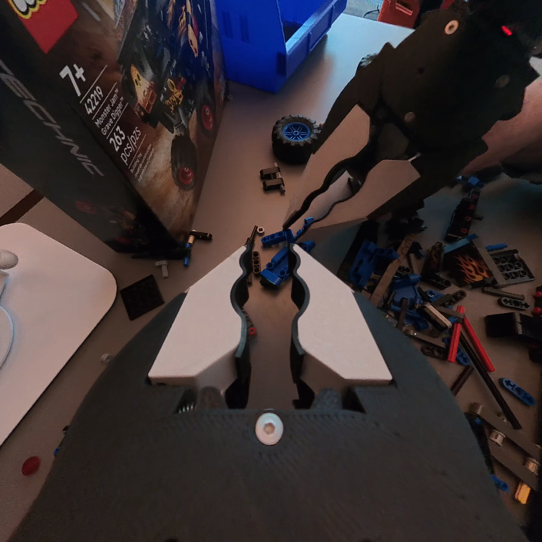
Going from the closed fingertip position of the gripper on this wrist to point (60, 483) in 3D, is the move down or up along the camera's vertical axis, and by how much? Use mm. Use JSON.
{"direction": "down", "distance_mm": 57}

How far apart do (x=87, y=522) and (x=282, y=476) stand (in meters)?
0.033

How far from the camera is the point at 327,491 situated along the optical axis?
0.041 metres

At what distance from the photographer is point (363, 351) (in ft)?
0.231

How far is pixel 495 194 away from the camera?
24.7cm

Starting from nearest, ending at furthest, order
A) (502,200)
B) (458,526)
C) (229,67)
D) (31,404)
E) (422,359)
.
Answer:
1. (458,526)
2. (422,359)
3. (31,404)
4. (502,200)
5. (229,67)

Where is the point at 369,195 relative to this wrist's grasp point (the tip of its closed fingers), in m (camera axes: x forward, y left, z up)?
(0.012, -0.071, 0.039)

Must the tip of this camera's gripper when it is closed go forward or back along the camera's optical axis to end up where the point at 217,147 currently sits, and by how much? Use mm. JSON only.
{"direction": "forward", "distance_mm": 131}

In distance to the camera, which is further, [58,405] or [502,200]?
[502,200]

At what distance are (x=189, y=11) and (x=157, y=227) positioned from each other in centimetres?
18.2

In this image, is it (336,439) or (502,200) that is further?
(502,200)

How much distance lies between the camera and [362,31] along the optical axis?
0.377 m

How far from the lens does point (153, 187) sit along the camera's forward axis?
0.541 feet

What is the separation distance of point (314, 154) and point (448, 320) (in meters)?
0.166

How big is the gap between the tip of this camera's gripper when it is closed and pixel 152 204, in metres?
0.094

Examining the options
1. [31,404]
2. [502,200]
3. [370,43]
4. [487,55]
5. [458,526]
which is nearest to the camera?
[458,526]

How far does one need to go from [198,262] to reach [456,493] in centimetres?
21.6

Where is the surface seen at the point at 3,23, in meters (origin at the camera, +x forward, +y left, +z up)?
(0.076, 0.089, 0.082)

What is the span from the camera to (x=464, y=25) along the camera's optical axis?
0.120m

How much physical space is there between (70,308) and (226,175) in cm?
20.3

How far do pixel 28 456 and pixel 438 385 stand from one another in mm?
267

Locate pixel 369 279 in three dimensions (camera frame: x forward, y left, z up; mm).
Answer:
(211, -91, -8)

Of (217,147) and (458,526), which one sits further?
(217,147)

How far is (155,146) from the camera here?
162 millimetres

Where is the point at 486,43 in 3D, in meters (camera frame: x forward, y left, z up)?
(0.118, -0.112, 0.118)

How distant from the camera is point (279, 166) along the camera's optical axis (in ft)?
0.882

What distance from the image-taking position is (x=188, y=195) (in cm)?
22.1
